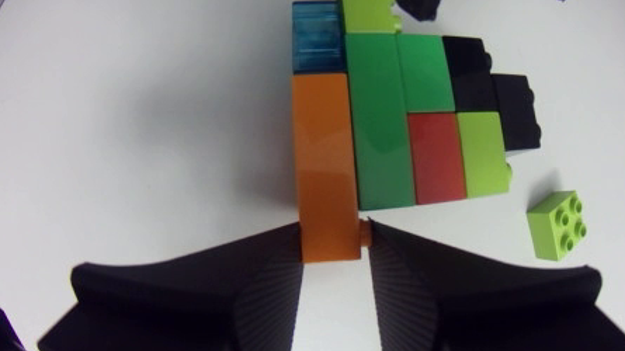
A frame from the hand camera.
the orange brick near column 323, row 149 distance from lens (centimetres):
10
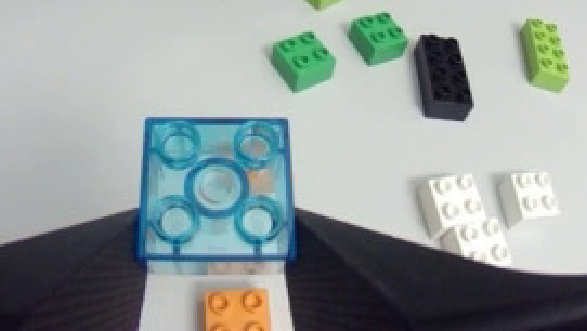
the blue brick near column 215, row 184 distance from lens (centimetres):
11
